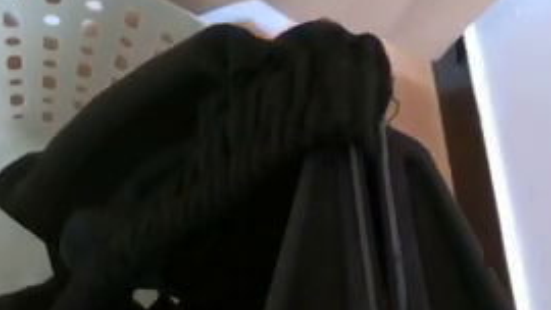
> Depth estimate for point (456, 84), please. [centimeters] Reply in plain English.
The range from the camera to point (456, 84) is 104.6 centimetres.
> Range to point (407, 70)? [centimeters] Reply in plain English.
The range from the camera to point (407, 70) is 109.3 centimetres.
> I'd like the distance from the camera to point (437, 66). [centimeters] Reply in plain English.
Measured from the camera, point (437, 66) is 110.1 centimetres away.
